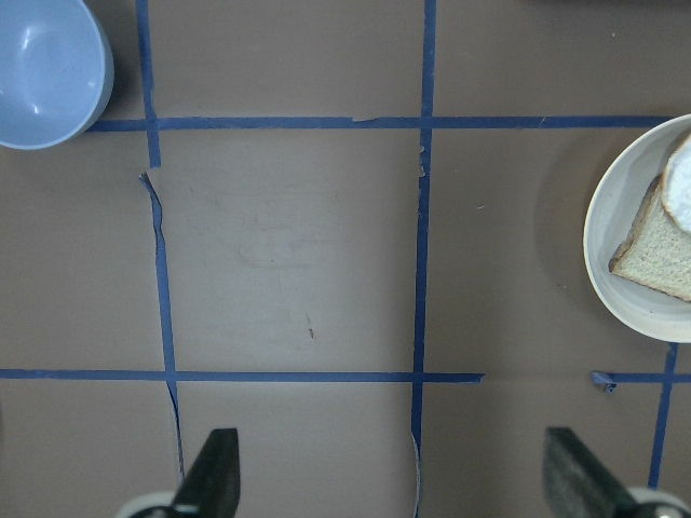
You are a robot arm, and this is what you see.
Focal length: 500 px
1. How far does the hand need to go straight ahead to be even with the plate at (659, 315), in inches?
11.8 inches or so.
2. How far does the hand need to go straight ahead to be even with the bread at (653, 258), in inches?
11.2 inches or so.
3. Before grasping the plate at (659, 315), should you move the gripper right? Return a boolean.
True
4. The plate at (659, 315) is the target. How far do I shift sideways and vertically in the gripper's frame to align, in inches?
To line the gripper up with the plate at (659, 315) in its own frame, it should move 10.6 inches to the right and 1.0 inches down.
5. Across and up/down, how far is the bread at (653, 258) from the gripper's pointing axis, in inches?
It's 10.0 inches to the right and 1.1 inches up.
